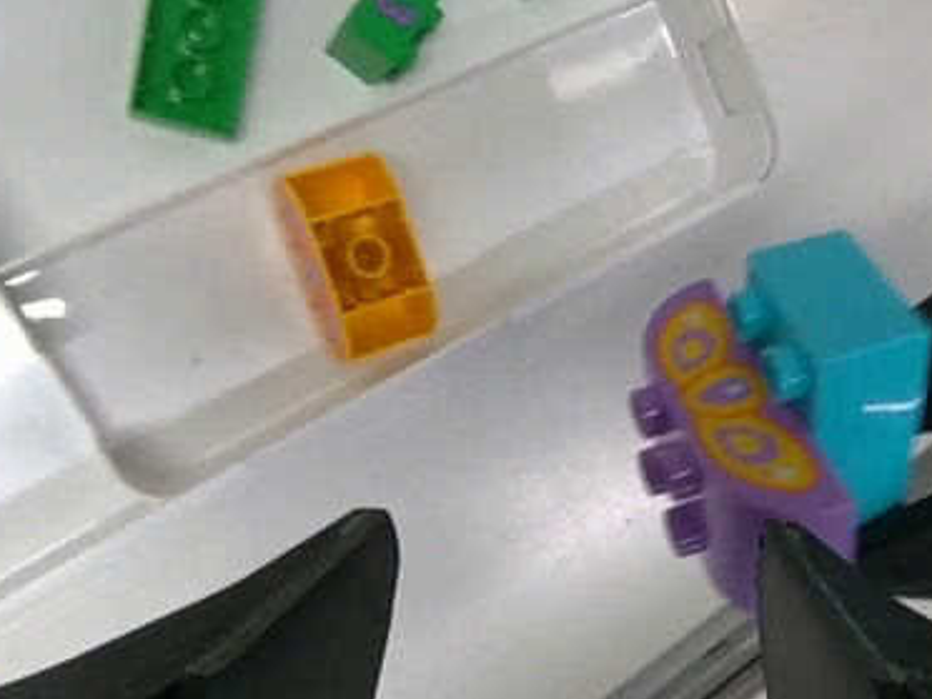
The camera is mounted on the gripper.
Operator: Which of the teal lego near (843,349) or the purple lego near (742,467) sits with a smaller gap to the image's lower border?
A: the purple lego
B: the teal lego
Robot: A: the purple lego
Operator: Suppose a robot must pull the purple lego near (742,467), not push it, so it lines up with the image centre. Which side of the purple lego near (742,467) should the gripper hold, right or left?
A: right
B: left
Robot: B: left
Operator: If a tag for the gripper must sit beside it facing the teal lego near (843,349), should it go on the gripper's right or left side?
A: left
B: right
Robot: B: right
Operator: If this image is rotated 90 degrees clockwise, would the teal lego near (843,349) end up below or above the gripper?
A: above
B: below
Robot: B: below
